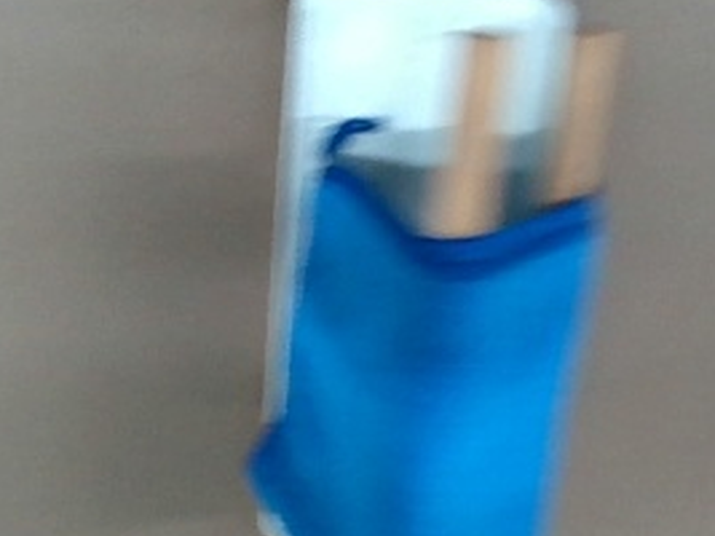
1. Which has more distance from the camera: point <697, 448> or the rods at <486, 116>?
point <697, 448>
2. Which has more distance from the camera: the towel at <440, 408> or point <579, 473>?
point <579, 473>
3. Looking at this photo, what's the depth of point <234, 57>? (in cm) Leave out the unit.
39.6
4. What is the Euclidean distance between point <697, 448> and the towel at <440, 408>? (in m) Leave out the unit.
0.233
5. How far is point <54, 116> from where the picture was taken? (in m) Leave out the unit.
0.392
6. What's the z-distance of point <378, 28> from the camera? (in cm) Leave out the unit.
39.5
